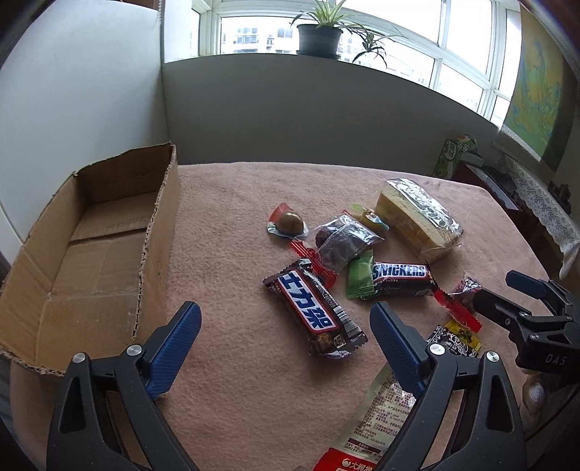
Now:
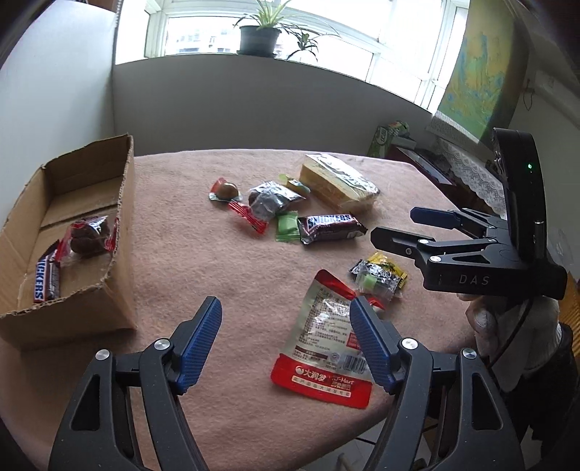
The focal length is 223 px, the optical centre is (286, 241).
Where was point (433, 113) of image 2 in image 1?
[499, 127]
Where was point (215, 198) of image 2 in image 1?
[274, 230]
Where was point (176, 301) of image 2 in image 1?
[215, 371]
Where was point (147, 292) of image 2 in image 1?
hidden
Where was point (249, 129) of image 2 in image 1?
[313, 136]
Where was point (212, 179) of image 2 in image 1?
[272, 203]
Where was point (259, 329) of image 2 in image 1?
[310, 416]
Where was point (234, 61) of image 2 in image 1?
[294, 62]
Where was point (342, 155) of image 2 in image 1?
[418, 177]
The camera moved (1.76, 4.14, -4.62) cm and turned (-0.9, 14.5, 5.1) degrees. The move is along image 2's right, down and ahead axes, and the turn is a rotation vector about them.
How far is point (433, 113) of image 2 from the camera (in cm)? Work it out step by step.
In image 1: (499, 127)
Lens distortion: too large to triangulate
Depth ≈ 90.8 cm
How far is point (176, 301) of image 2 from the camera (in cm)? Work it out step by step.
In image 1: (215, 371)
Lens distortion: too large to triangulate
Depth ≈ 15.5 cm
